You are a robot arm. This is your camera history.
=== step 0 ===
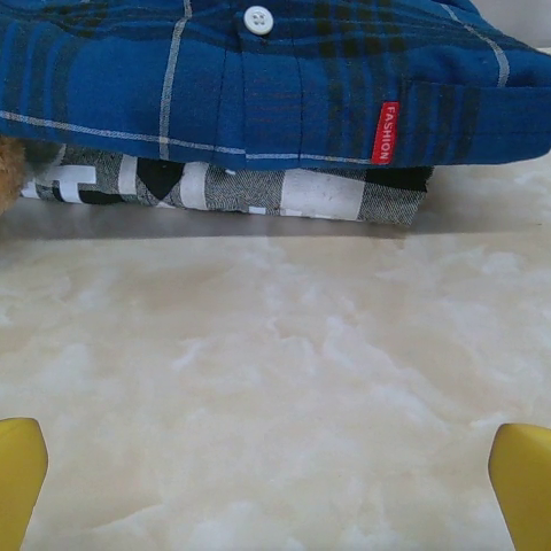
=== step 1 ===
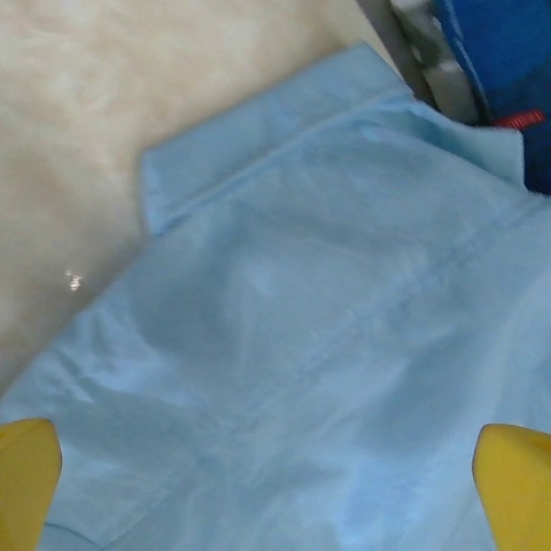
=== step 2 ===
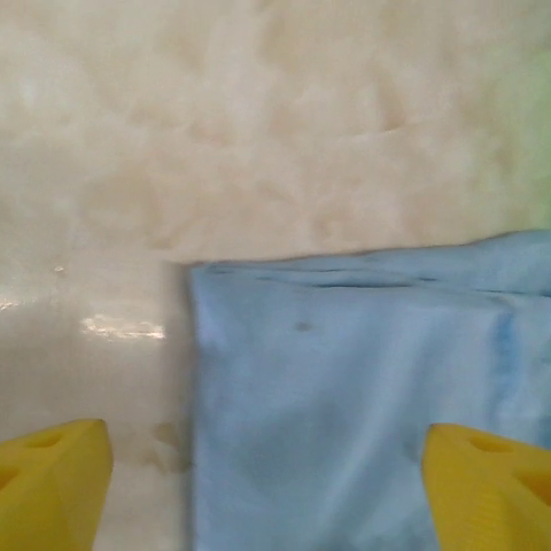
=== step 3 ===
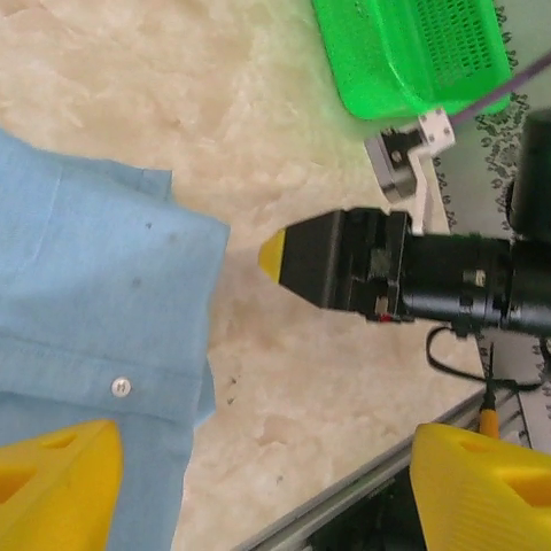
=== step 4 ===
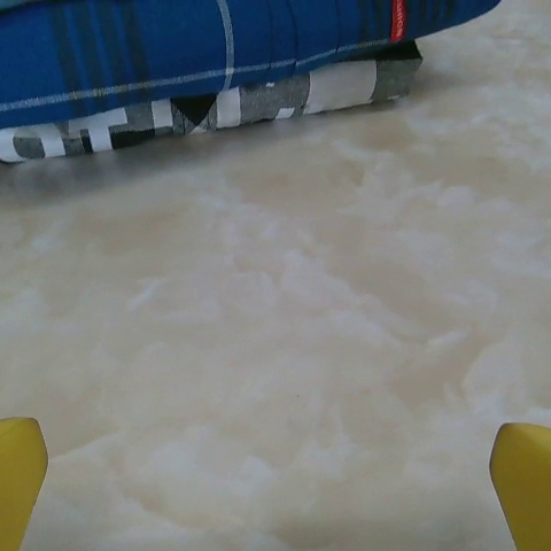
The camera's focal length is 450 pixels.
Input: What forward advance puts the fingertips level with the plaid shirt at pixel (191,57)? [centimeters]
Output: 14.4
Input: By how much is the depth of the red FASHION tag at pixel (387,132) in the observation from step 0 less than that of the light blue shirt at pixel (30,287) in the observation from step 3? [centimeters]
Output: 8.1
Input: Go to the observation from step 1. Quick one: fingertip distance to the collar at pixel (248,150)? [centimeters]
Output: 17.0
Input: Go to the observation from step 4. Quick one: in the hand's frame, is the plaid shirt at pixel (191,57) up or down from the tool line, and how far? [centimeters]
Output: 7.3 up
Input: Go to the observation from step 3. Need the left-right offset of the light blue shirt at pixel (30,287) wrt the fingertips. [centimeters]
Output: 13.9 to the left
